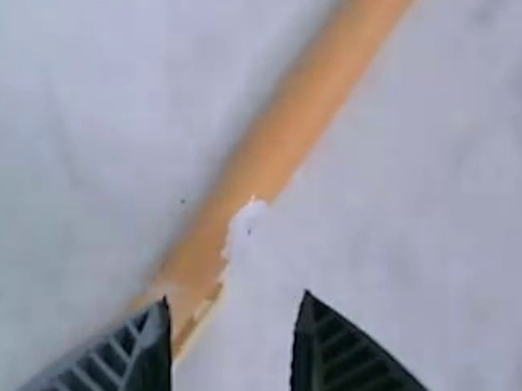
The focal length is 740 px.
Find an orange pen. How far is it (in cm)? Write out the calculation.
Pixel: (331, 85)
Edge pixels: (271, 99), (323, 133)
Span in the image = √((323 - 271)² + (133 - 99)²) = 62 px
True span ≈ 1.2 cm
Depth = focal length · true span / span in the image = 740 · 1.2 / 62 = 14.3 cm
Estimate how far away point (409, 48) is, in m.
0.14
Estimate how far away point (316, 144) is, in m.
0.15
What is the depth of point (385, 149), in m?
0.14
